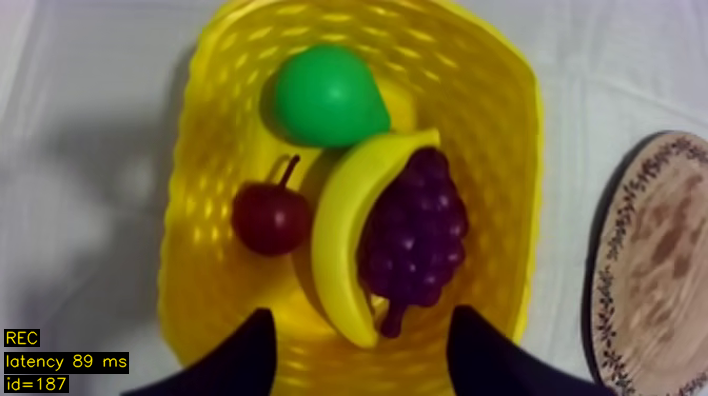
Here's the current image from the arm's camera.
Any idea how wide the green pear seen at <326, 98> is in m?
Around 0.072 m.
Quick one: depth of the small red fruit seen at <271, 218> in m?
Around 0.254 m.
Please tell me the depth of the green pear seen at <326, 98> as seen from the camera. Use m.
Around 0.250 m.
